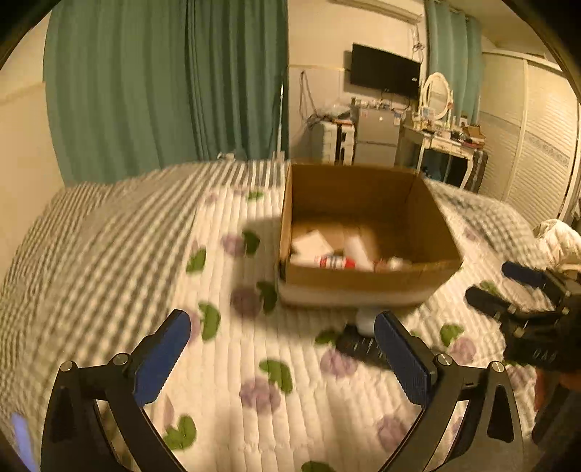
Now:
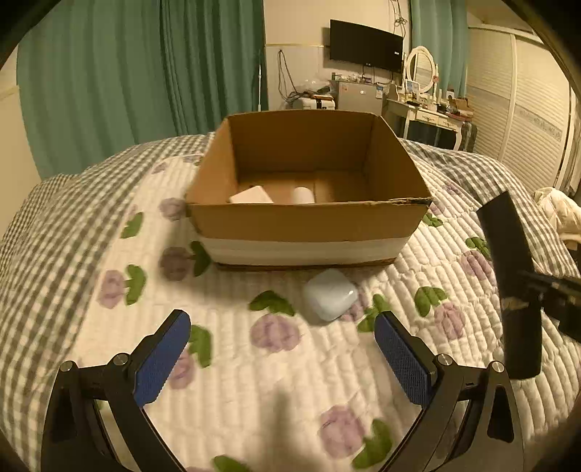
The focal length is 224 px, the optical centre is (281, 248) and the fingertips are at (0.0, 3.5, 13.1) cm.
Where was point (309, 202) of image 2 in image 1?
[368, 262]
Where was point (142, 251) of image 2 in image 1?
[210, 287]
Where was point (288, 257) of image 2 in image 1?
[349, 302]
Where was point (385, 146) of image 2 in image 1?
[422, 204]
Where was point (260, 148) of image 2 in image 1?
[315, 195]
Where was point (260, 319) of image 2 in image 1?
[326, 352]
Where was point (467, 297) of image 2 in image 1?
[478, 331]
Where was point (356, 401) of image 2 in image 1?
[400, 410]
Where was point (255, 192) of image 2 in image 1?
[314, 240]
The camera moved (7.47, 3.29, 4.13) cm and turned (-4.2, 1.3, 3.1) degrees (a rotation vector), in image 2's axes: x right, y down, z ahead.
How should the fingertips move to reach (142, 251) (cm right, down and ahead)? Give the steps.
In image 1: (210, 287)
Lens distortion: too large to triangulate
Depth ≈ 23.3 cm
Right of the camera ≈ -16.9 cm
Down from the camera ≈ 0.4 cm
Offset = (right, down, depth) − fingertips = (-16.9, 0.4, 23.3) − (0.0, 3.5, 13.1) = (-16.9, -3.1, 10.2) cm
Between the fingers? no
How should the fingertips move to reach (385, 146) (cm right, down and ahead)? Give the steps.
In image 1: (422, 204)
Lens distortion: too large to triangulate
Depth ≈ 25.0 cm
Right of the camera ≈ 13.7 cm
Down from the camera ≈ -13.5 cm
Offset = (right, down, depth) − fingertips = (13.7, -13.5, 25.0) − (0.0, 3.5, 13.1) = (13.7, -17.0, 11.9) cm
Between the fingers? no
